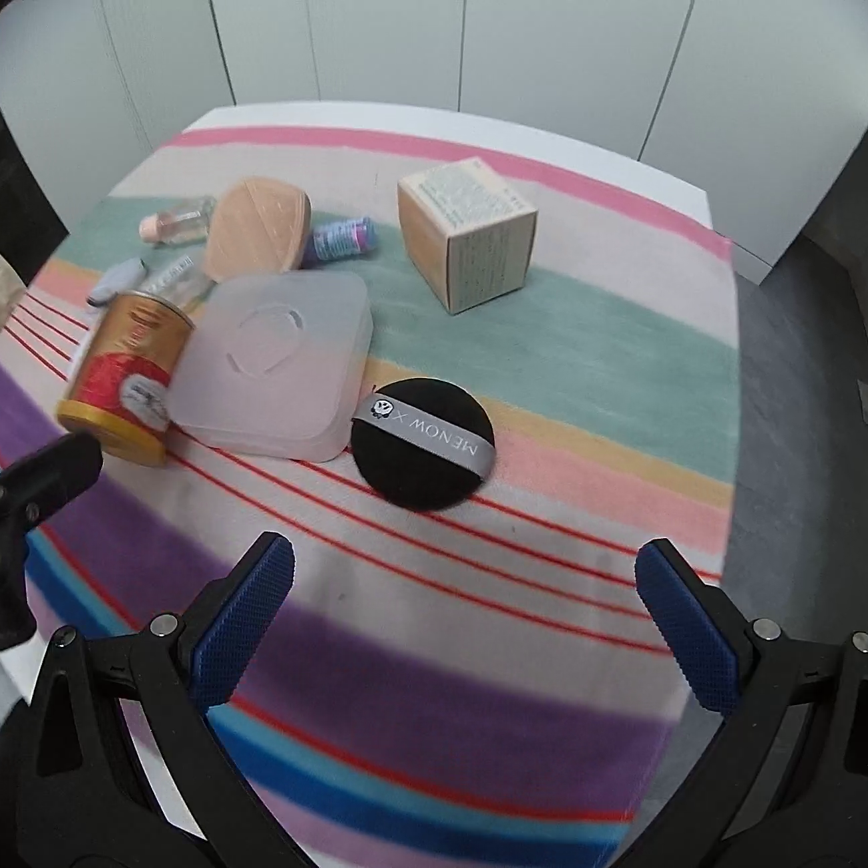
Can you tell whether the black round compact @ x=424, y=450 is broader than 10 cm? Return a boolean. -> False
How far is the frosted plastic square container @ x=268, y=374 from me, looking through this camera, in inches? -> Roughly 5.8 in.
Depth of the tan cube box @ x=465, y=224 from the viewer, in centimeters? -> Roughly 14.7 cm.
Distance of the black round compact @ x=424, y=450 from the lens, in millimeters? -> Roughly 147 mm.
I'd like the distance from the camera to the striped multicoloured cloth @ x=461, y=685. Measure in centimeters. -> Roughly 12.8 cm.
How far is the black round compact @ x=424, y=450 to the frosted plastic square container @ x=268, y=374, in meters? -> Roughly 0.068 m.
